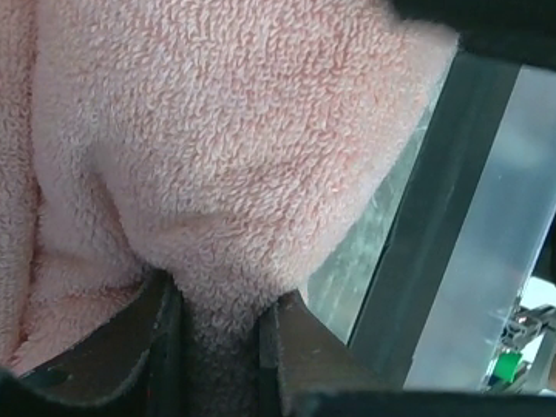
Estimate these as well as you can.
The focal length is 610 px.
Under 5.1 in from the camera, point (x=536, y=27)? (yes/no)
yes

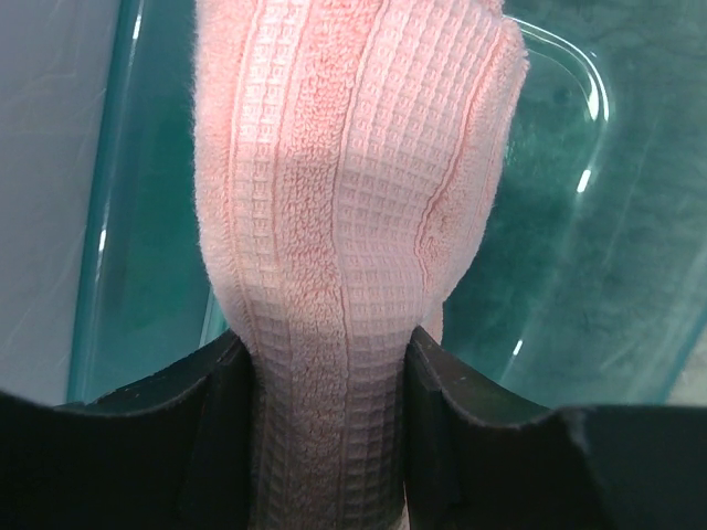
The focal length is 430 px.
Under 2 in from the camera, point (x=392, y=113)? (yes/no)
no

